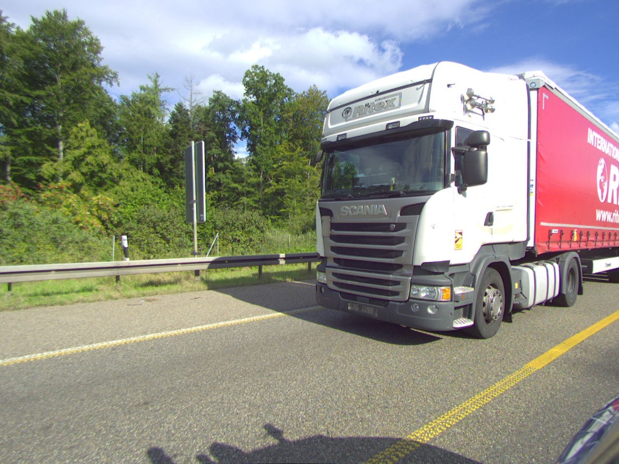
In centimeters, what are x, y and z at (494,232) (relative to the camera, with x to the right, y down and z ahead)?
(257, 1, 545)

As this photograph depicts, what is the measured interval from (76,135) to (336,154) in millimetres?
30479

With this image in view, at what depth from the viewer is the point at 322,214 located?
6.15m

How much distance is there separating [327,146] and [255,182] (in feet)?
180

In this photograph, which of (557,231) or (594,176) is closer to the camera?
(557,231)

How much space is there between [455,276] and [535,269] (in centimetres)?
238

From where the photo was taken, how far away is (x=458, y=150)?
4.99 meters

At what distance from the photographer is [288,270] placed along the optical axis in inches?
553

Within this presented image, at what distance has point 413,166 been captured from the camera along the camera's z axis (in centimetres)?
733

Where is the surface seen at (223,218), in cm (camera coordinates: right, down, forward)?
(-458, -68, 2013)

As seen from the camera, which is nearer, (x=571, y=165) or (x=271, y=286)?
(x=571, y=165)

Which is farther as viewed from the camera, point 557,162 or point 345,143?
point 557,162

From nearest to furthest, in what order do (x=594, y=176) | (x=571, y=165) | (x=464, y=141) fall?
1. (x=464, y=141)
2. (x=571, y=165)
3. (x=594, y=176)

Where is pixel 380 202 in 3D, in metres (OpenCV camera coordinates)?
(0.97, -0.39, 5.27)

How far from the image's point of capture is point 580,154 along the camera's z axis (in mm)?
7957

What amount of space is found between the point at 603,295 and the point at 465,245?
639cm

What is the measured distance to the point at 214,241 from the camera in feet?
53.5

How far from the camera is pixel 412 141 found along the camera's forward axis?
7045mm

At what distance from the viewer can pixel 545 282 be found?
22.5ft

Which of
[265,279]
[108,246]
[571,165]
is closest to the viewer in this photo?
[571,165]

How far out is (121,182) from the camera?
2841 cm

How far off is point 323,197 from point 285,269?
8.38 m

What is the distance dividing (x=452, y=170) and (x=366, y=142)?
2.33m
